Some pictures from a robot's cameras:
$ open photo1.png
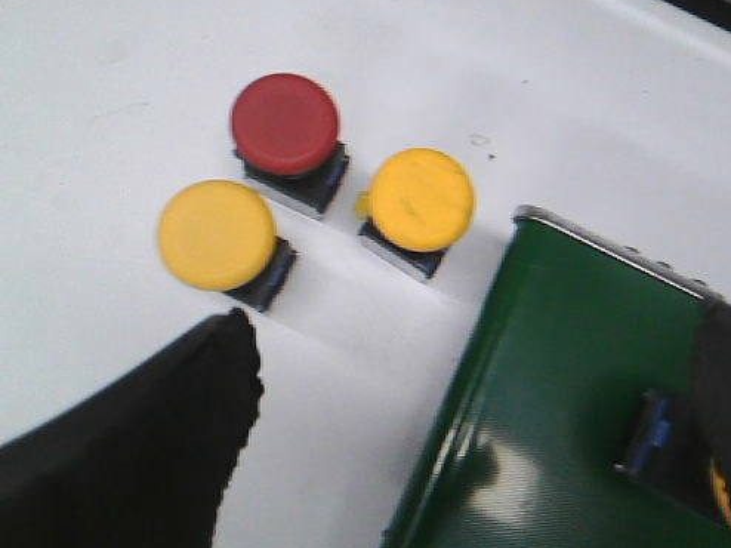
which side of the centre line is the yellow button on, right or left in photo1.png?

Left

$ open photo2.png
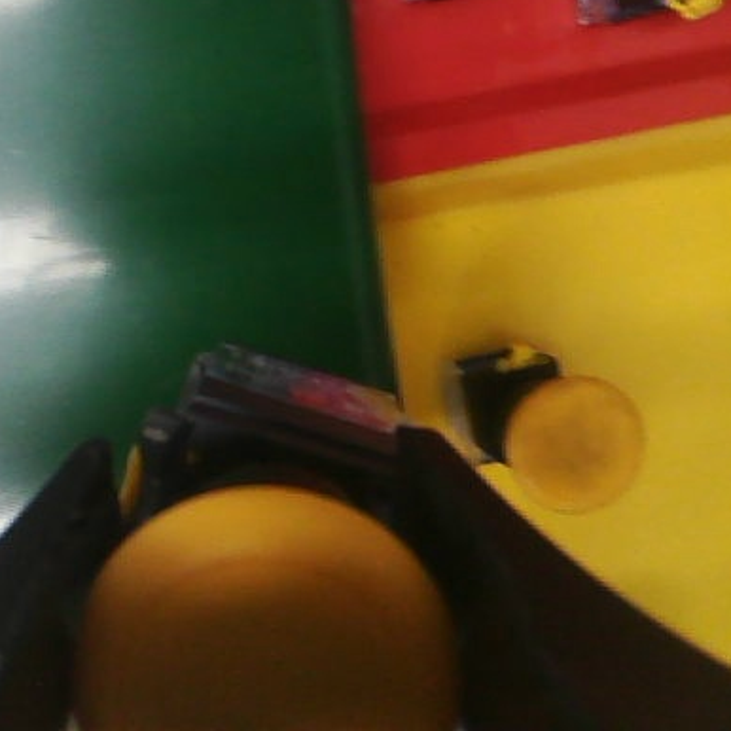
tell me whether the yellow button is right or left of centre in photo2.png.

Right

